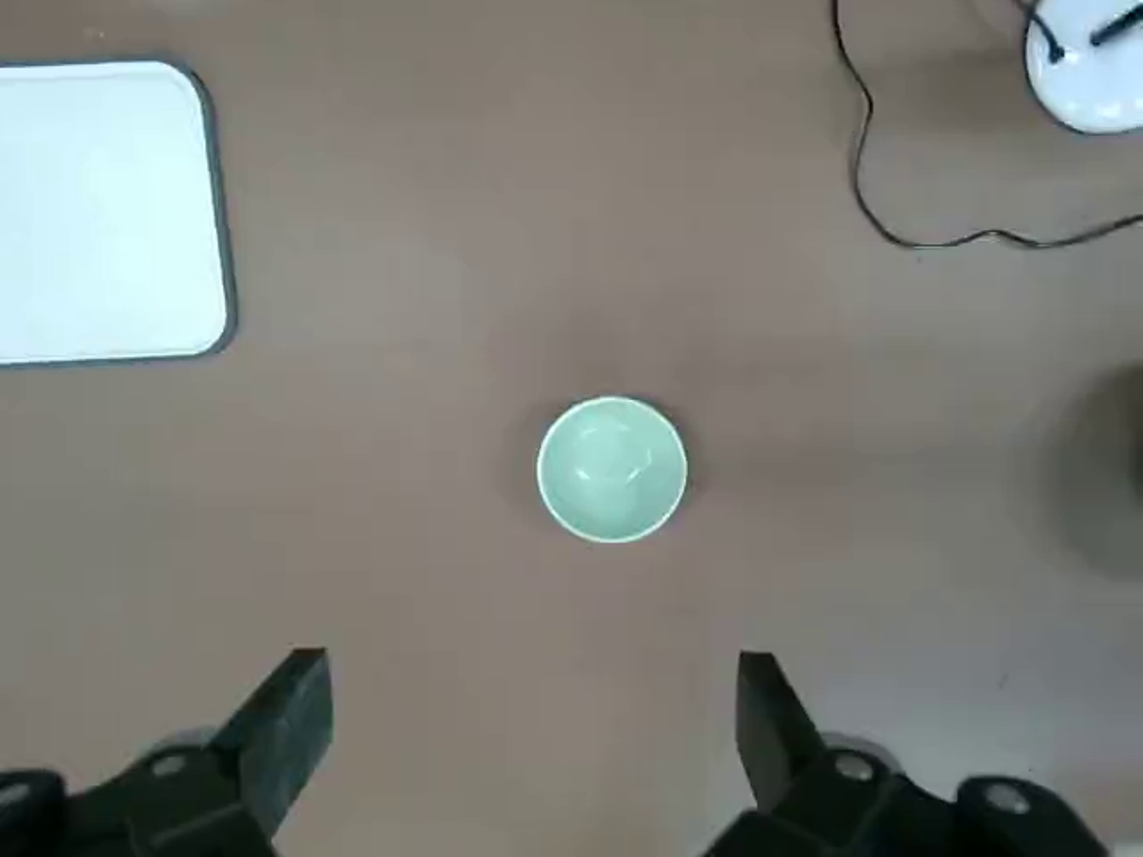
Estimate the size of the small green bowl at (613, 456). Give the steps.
Actual size ≈ 12.8 cm
Edge pixels: (536, 469), (686, 469)
Apparent size = 686 - 536 = 150 px
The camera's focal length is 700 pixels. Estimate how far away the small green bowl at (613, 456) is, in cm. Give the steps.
Distance from the camera = focal length × actual size / apparent size = 700 × 12.8 / 150 = 59.7 cm
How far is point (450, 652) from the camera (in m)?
0.649
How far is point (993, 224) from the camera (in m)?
0.575
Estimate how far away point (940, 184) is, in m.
0.571
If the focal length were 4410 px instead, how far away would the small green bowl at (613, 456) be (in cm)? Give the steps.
Distance from the camera = focal length × actual size / apparent size = 4410 × 12.8 / 150 = 376.3 cm
